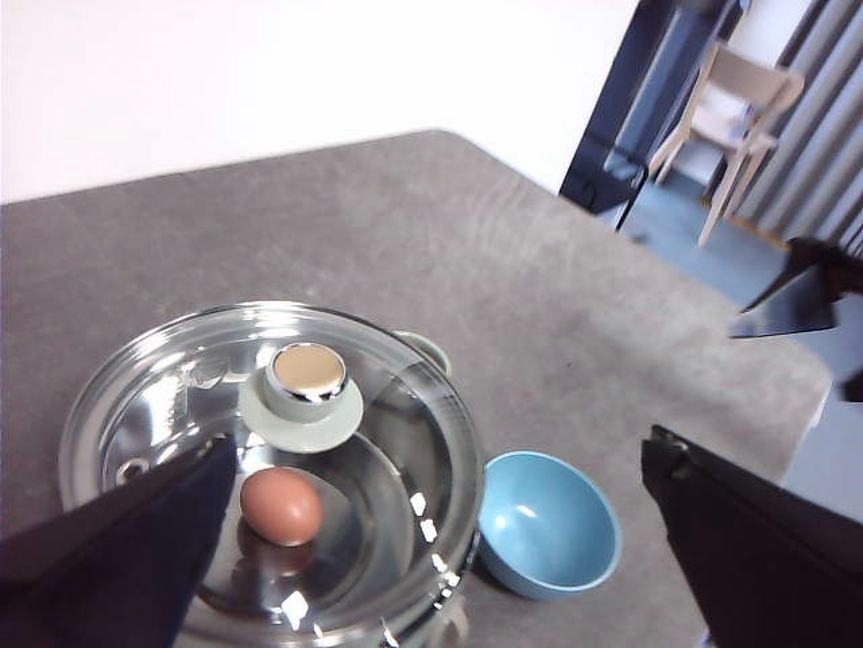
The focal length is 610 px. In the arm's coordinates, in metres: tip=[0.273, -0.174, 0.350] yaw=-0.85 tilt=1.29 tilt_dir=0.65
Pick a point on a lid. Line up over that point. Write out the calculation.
Lid: at (353, 489)
Where the gripper would land: below the picture
Gap right in the picture ≈ 0.000 m
Gap up in the picture ≈ 0.214 m
Picture right, in the arm's axes = (cos(yaw), sin(yaw)) = (cos(-0.85), sin(-0.85)) = (0.660, -0.751)
Picture up, in the arm's axes = (-sin(yaw), cos(yaw)) = (0.751, 0.660)
Move = gap right * picture right + gap up * picture up = 0.000 * (0.660, -0.751) + 0.214 * (0.751, 0.660) = (0.161, 0.141) m
New position = tip + move = (0.273, -0.174) + (0.161, 0.141) = (0.434, -0.033) m
Distance to move = sqrt(0.161^2 + 0.141^2) = 0.214 m
Lined up to begin with (within 0.02 m)? 0.214 >= 0.02, so no
